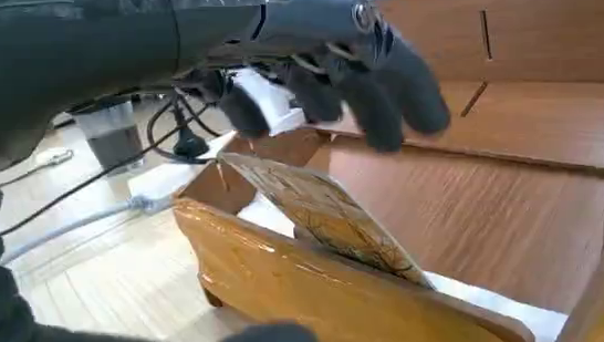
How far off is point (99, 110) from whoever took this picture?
It's 645 millimeters away.
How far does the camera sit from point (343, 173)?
I'd estimate 273 millimeters.
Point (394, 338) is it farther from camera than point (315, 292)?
no
